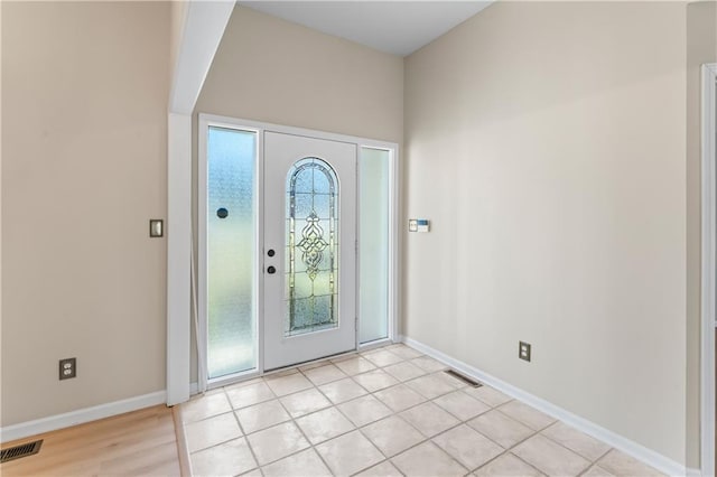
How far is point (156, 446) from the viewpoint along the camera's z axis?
2.01 m

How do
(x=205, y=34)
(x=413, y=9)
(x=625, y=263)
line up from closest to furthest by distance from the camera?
(x=205, y=34) → (x=625, y=263) → (x=413, y=9)

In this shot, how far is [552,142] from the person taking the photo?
91.7 inches

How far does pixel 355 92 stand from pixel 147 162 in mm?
1944

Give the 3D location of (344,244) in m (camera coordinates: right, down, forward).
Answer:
(-0.14, 0.06, 3.30)

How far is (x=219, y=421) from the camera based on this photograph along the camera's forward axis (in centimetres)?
223

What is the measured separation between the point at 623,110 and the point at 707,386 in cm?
153

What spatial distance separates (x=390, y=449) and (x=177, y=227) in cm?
204

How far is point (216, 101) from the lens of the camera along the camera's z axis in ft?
8.68

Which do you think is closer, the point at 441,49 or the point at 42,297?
the point at 42,297

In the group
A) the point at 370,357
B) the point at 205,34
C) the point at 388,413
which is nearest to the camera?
the point at 205,34

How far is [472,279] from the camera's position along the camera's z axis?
9.60ft

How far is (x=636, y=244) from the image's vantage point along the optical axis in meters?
1.93

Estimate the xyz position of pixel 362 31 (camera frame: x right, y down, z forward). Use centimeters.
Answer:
(4, -189, 312)

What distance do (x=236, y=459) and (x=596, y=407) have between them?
2170 millimetres

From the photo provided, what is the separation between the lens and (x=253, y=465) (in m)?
1.84

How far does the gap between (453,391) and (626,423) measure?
1.07m

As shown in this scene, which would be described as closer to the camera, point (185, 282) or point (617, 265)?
point (617, 265)

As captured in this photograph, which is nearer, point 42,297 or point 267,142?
point 42,297

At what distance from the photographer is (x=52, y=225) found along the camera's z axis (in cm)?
212

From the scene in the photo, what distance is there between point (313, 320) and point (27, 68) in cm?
263

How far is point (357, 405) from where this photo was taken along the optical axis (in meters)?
2.43

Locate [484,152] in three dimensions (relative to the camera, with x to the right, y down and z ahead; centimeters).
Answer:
(104, -71, 280)
